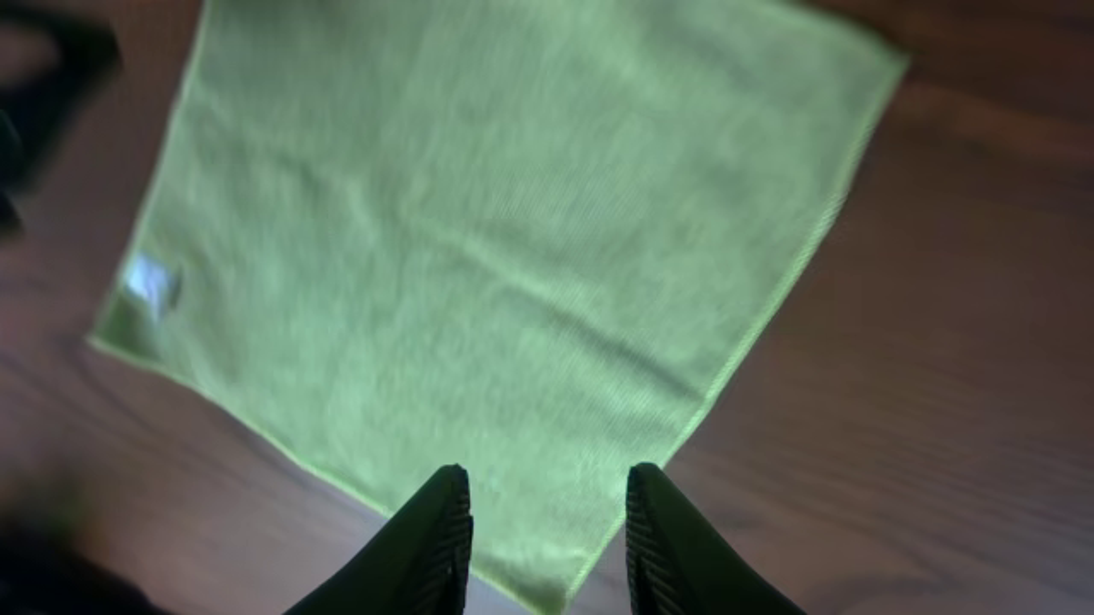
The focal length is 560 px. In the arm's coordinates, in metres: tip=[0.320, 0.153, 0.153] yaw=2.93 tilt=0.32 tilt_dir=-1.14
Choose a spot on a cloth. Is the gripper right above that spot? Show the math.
Cloth: at (496, 197)
Spot straight below the gripper: (615, 321)
Error right in the image ≈ -0.055 m
Error up in the image ≈ 0.057 m
Image right, in the arm's axes = (cos(yaw), sin(yaw)) = (cos(2.93), sin(2.93)) = (-0.978, 0.210)
Image up, in the arm's axes = (-sin(yaw), cos(yaw)) = (-0.210, -0.978)
Move = error right × image right + error up × image up = -0.055 × (-0.978, 0.210) + 0.057 × (-0.210, -0.978) = (0.042, -0.067) m
Goal = tip + move = (0.320, 0.153) + (0.042, -0.067) = (0.362, 0.086) m
Length of the move = √(0.042² + (-0.067)²) = 0.079 m
Lined up (within 0.02 m)? 0.079 ≥ 0.02, so no
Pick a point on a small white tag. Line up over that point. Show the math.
Small white tag: at (149, 281)
Spot straight below the gripper: (615, 321)
Error right in the image ≈ -0.256 m
Error up in the image ≈ 0.011 m
Image right, in the arm's axes = (cos(yaw), sin(yaw)) = (cos(2.93), sin(2.93)) = (-0.978, 0.210)
Image up, in the arm's axes = (-sin(yaw), cos(yaw)) = (-0.210, -0.978)
Move = error right × image right + error up × image up = -0.256 × (-0.978, 0.210) + 0.011 × (-0.210, -0.978) = (0.248, -0.065) m
Goal = tip + move = (0.320, 0.153) + (0.248, -0.065) = (0.568, 0.088) m
Length of the move = √(0.248² + (-0.065)²) = 0.256 m
Already lined up (within 0.02 m)? 0.256 ≥ 0.02, so no
